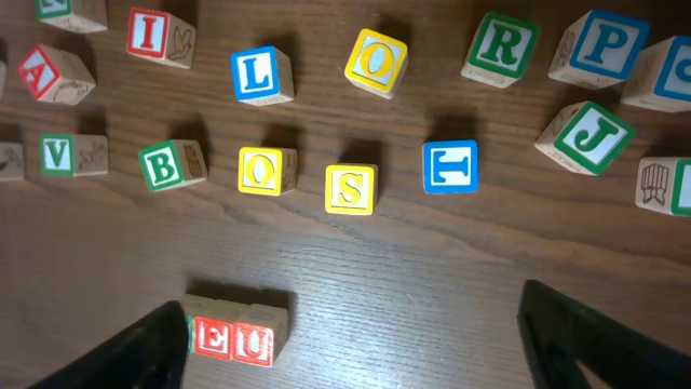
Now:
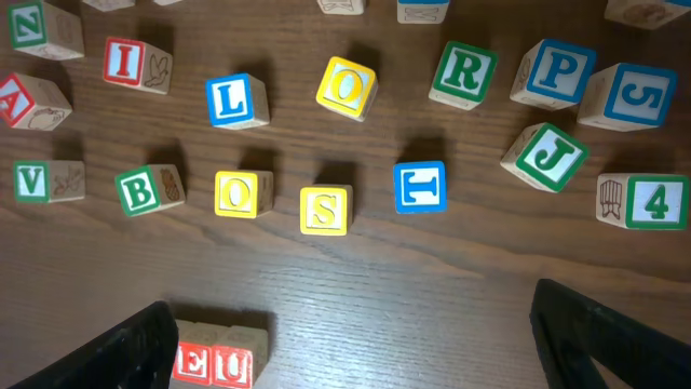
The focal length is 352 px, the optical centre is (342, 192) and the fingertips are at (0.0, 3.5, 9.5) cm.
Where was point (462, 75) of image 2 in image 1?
[500, 50]
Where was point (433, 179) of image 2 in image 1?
[465, 159]
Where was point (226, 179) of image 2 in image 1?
[250, 156]
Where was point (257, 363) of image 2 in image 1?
[277, 341]
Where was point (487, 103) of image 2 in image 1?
[523, 80]
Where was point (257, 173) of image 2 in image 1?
[281, 150]
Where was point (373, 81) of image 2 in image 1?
[404, 55]
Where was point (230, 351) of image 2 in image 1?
[251, 329]
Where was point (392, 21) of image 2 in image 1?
out of view
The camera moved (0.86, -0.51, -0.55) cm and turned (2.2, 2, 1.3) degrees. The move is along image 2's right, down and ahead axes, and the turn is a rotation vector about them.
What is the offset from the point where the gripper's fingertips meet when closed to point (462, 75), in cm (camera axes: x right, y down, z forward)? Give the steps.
In image 1: (500, 50)
Lens distortion: small
Corrected for the turn = (500, 50) rotated by (-2.2, -2, -1.3) degrees = (480, 64)
Shift in x = 480 - 462 = 18 px
Pixels from centre = 480 - 342 = 138 px
Depth = (focal length · move right - pixels from centre · move ahead) / shift = (352 · 0.86 - 138 · (-0.55)) / 18 = (302.72 - (-75.9)) / 18 = 378.62 / 18 = 21.0 cm
Right of the camera = (x - centre x) · depth / focal length = (462 - 342) · 21.0 / 352 = 7.2 cm
Down from the camera = (y - centre y) · depth / focal length = (75 - 192) · 21.0 / 352 = -7.0 cm
Offset = (right, down, depth) - fingertips = (7.2, -7.0, 21.0) - (0.0, 3.5, 9.5) = (7.2, -10.5, 11.5) cm
Is that point where the fingertips would close? no
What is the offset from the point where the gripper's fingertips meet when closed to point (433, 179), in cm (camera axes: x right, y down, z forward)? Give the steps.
In image 1: (465, 159)
Lens distortion: small
Corrected for the turn = (465, 159) rotated by (-2.2, -2, -1.3) degrees = (450, 170)
Shift in x = 450 - 433 = 17 px
Pixels from centre = 450 - 342 = 108 px
Depth = (focal length · move right - pixels from centre · move ahead) / shift = (352 · 0.86 - 108 · (-0.55)) / 17 = (302.72 - (-59.4)) / 17 = 362.12 / 17 = 21.3 cm
Right of the camera = (x - centre x) · depth / focal length = (433 - 342) · 21.3 / 352 = 5.5 cm
Down from the camera = (y - centre y) · depth / focal length = (179 - 192) · 21.3 / 352 = -0.8 cm
Offset = (right, down, depth) - fingertips = (5.5, -0.8, 21.3) - (0.0, 3.5, 9.5) = (5.5, -4.3, 11.8) cm
Is that point where the fingertips would close? no
